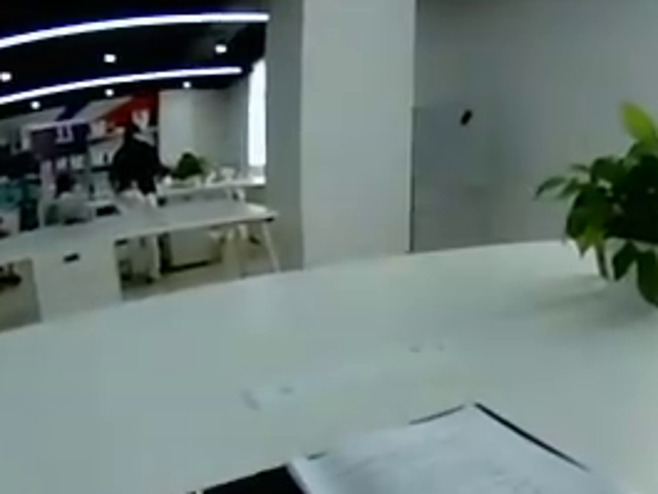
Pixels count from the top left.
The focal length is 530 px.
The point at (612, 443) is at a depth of 42.4 centimeters.
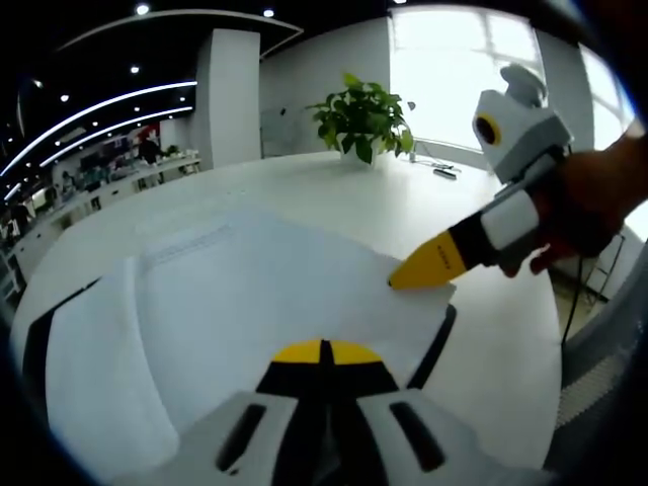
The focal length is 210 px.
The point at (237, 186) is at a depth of 51.3 centimeters.
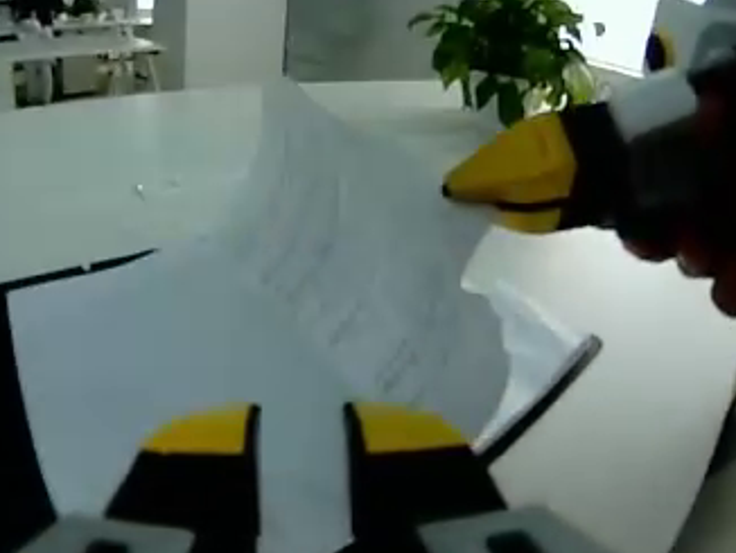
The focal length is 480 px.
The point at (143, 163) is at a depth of 58.3 centimeters.
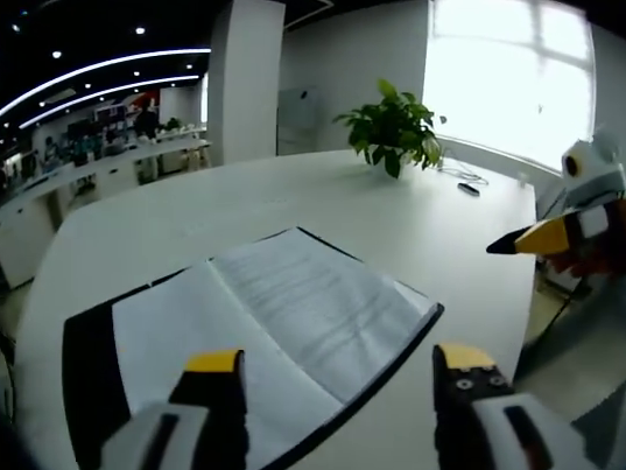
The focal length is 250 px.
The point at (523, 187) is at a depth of 111.0 centimeters.
